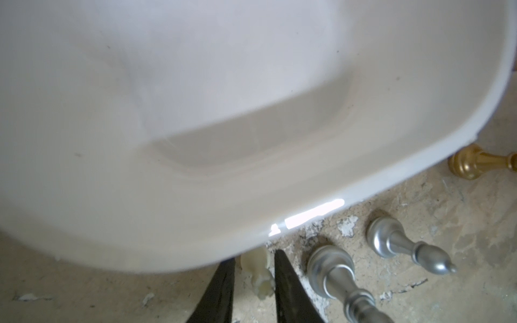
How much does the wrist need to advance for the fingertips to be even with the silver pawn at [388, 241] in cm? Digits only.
1.8
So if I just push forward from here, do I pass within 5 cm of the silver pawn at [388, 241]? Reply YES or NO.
NO
